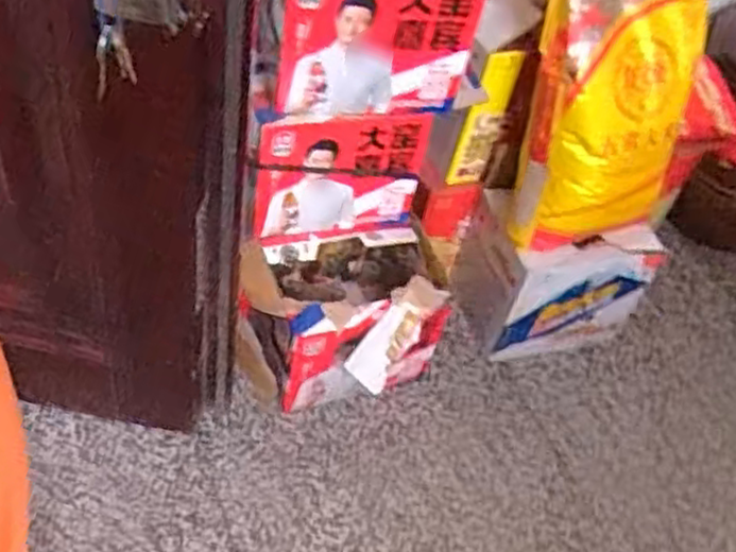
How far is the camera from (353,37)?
109.2 cm

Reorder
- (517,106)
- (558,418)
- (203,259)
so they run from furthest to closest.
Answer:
(558,418), (517,106), (203,259)

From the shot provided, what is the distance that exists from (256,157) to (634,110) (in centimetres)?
56.5

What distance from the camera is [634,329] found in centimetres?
161.1

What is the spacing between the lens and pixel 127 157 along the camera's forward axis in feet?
3.099

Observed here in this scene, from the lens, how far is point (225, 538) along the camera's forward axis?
124.6 centimetres

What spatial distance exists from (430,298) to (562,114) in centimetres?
34.2

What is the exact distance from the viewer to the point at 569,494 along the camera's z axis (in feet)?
4.570

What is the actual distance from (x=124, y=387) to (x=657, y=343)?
1021 millimetres

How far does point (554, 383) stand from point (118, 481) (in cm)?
80.9

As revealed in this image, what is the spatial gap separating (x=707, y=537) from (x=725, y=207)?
66.8 cm

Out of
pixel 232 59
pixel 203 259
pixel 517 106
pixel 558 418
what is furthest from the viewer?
pixel 558 418

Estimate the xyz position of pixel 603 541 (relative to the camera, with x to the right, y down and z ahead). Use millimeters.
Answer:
(381, 434, 1345)

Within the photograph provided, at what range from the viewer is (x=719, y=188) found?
166.7 centimetres

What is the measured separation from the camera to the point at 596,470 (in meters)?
1.430

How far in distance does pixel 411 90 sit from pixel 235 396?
604 mm

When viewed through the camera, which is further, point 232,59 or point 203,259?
point 203,259

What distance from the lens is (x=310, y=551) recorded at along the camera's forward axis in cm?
125.5

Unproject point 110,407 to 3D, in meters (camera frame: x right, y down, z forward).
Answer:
(-0.436, 0.222, 1.323)

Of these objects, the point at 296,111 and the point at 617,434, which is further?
the point at 617,434

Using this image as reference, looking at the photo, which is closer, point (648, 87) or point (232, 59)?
point (232, 59)

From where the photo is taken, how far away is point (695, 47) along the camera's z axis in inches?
48.69

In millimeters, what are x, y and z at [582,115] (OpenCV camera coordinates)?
(307, -233, 1181)
